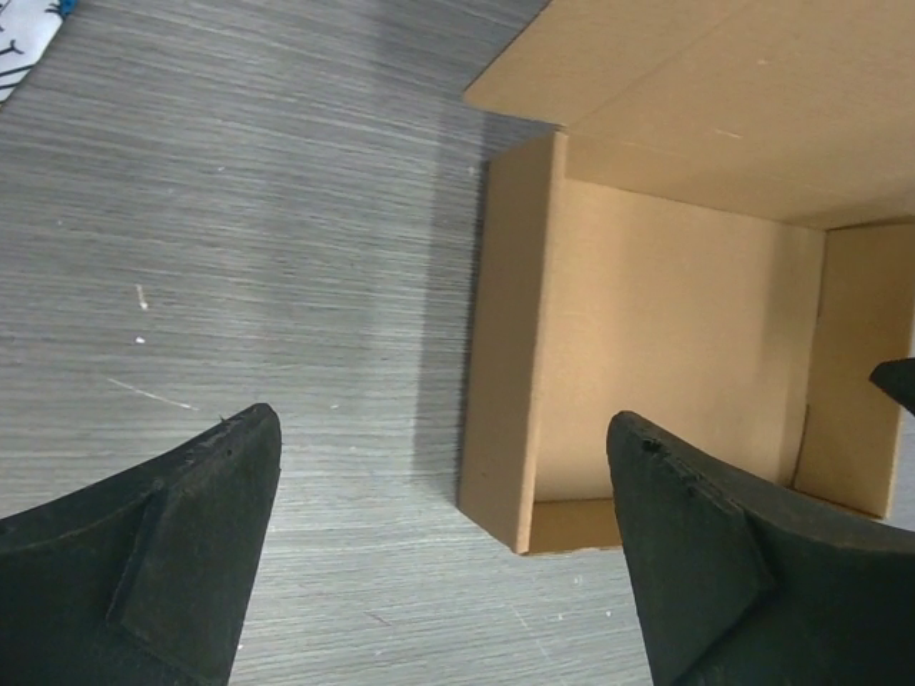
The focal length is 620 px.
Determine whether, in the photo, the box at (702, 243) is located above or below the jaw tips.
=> above
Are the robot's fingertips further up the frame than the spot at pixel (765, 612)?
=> yes
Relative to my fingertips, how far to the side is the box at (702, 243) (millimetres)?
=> right 154
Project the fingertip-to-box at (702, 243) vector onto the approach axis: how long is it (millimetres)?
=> 204
